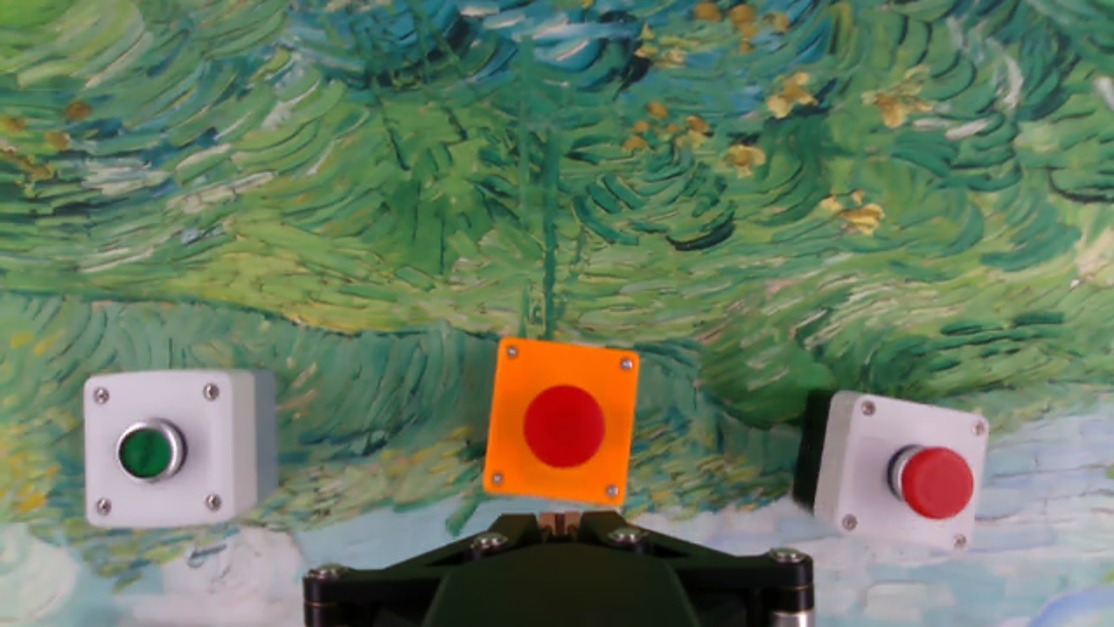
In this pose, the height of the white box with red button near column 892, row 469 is 9.5 cm.
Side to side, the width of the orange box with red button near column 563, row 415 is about 7.1 cm.
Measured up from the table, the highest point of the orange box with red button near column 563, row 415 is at 8.5 cm.
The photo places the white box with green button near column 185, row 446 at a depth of 37.8 cm.
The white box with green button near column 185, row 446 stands 8.4 cm high.
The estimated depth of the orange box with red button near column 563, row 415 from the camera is 37.7 cm.
